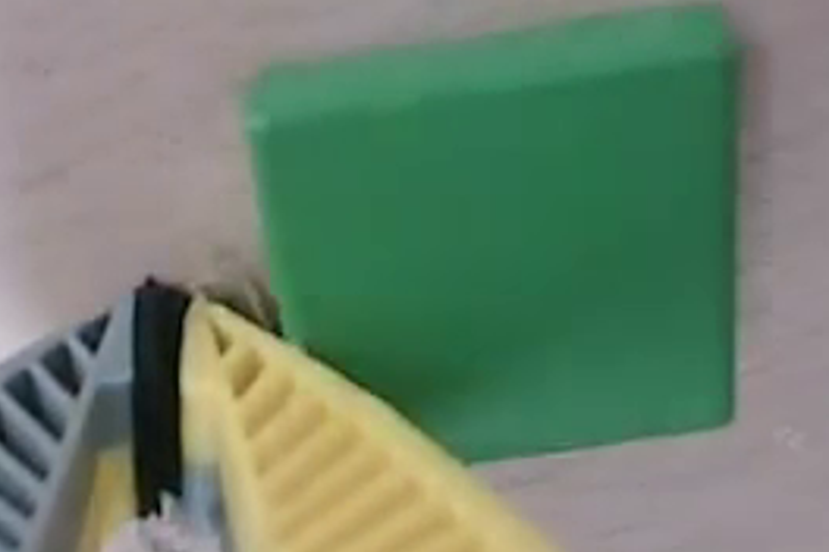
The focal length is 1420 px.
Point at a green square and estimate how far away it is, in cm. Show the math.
Pixel: (503, 208)
Opposite edges: (273, 280), (732, 209)
Size in pixels = √((732 - 273)² + (280 - 209)²) = 464 px
Real size ≈ 3.8 cm
Distance = focal length · real size / size in pixels = 1420 · 3.8 / 464 = 11.6 cm
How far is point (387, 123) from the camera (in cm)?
11.2
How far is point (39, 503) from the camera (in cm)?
10.0
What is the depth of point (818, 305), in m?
0.124
